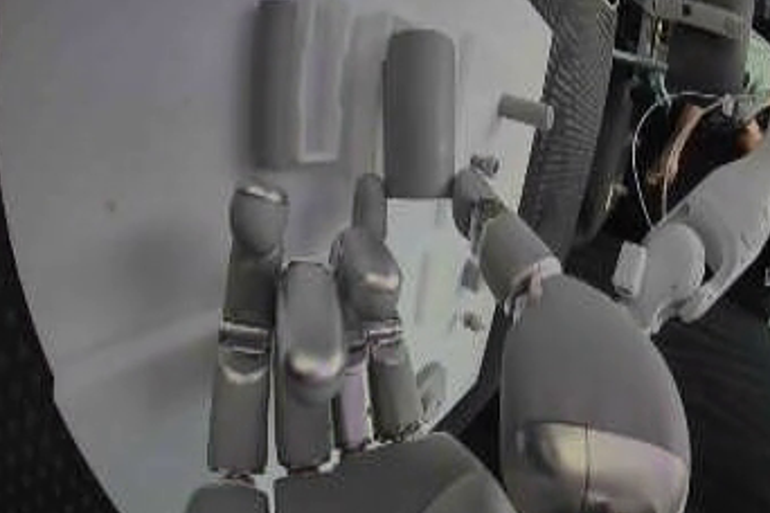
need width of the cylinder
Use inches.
1.3
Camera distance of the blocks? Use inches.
4.2
